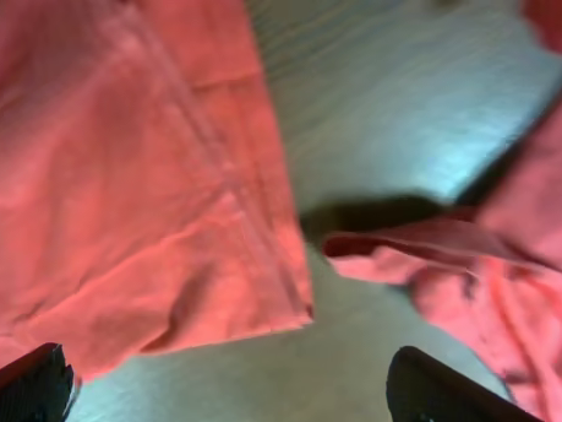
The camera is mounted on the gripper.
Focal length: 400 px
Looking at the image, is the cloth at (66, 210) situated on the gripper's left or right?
left
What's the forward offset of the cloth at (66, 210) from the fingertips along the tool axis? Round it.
about 12 cm
